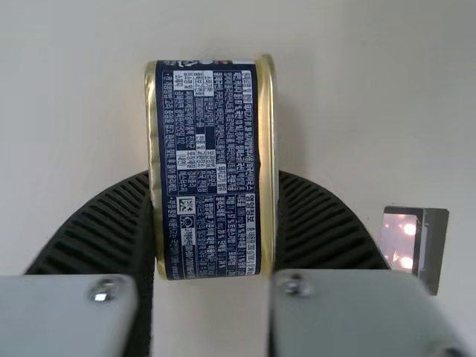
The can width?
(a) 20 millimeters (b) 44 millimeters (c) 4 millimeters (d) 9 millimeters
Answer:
b
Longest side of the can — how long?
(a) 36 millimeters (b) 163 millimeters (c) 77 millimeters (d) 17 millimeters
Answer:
c
